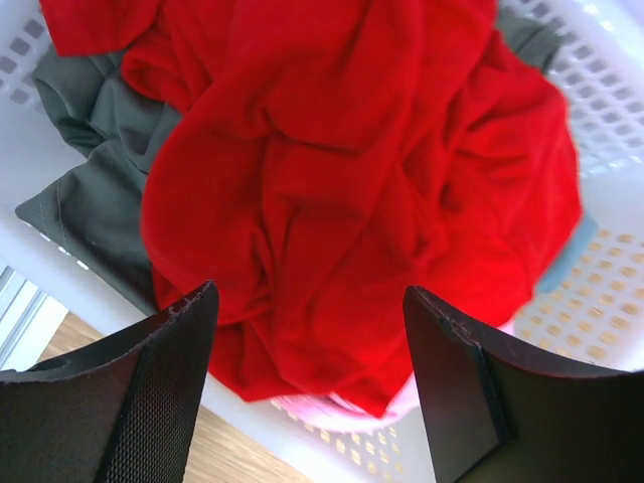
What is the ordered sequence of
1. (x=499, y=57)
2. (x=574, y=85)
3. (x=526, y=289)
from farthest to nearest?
(x=574, y=85) > (x=526, y=289) > (x=499, y=57)

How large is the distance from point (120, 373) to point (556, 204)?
0.209 metres

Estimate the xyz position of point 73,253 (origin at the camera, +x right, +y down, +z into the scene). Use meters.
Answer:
(-0.116, 0.004, 0.182)

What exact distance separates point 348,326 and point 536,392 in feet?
0.356

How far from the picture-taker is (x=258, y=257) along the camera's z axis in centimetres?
16.3

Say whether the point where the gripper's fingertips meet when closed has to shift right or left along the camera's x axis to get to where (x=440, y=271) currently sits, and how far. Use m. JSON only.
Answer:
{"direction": "right", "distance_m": 0.056}

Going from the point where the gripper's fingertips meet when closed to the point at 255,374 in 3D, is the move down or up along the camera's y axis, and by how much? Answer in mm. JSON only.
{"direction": "down", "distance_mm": 42}

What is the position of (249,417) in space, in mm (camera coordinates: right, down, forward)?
(-35, 81, 185)

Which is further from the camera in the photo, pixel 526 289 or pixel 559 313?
pixel 559 313

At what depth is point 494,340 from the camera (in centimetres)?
9.1

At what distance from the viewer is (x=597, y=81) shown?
21.1 centimetres

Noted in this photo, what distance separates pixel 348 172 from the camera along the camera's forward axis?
0.500 feet

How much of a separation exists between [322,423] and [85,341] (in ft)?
0.601

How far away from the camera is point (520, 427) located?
67 millimetres

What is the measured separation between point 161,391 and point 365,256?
92mm

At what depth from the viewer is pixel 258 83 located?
5.67 inches

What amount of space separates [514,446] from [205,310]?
98mm

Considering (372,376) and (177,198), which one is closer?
(177,198)

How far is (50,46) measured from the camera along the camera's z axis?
18.7cm

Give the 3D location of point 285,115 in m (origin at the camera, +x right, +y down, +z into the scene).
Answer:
(-0.014, -0.049, 0.151)

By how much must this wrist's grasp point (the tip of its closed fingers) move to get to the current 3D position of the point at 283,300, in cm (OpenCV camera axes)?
(-1.3, 0.5, 1.3)

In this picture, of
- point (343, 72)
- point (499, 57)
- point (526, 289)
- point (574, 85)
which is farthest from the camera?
point (574, 85)

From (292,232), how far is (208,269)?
1.44 inches

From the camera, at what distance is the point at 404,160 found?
16.0cm

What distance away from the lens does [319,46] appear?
14.5 centimetres

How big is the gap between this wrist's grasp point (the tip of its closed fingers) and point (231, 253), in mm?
38

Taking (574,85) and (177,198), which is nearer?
(177,198)
